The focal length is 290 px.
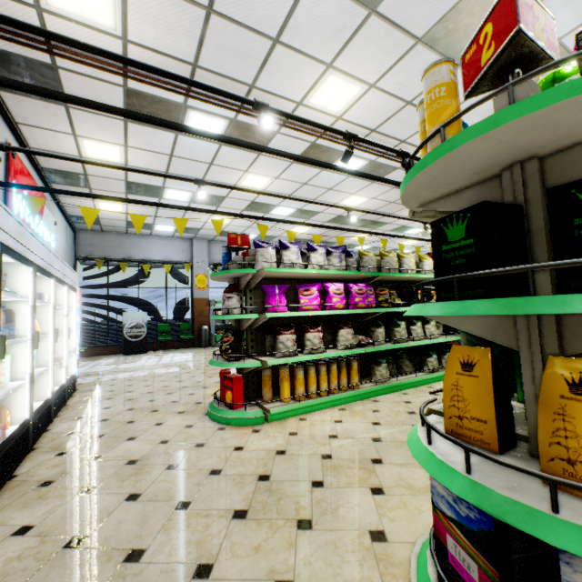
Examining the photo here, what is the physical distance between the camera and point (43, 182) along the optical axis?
7012mm

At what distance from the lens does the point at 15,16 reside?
348 centimetres

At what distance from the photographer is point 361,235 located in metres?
14.2

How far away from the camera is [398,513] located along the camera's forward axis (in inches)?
74.5

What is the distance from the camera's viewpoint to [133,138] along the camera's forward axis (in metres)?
5.91

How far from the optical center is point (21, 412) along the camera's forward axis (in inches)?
119

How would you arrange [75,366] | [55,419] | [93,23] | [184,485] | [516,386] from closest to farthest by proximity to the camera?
1. [516,386]
2. [184,485]
3. [93,23]
4. [55,419]
5. [75,366]

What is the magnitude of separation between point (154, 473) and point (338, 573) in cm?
177

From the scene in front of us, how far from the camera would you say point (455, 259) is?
3.77 feet

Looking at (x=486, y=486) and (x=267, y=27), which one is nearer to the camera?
(x=486, y=486)

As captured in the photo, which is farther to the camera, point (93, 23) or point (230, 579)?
point (93, 23)

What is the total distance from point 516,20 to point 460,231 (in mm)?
764

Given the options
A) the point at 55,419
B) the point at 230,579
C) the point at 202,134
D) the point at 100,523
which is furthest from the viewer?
the point at 55,419

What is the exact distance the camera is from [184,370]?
7.43 metres

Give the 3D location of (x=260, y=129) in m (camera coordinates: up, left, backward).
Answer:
(3.22, 0.61, -5.80)

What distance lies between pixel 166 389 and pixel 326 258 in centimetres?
387

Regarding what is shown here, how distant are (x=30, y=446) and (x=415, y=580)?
372 centimetres

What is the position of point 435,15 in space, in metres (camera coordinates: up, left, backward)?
(3.49, -1.83, -3.69)

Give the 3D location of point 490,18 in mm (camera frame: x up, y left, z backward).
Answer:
(1100, -807, -1176)

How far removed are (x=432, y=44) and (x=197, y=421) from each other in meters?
6.05

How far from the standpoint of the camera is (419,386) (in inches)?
195

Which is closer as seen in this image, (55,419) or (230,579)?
(230,579)

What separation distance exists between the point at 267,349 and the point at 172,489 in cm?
206
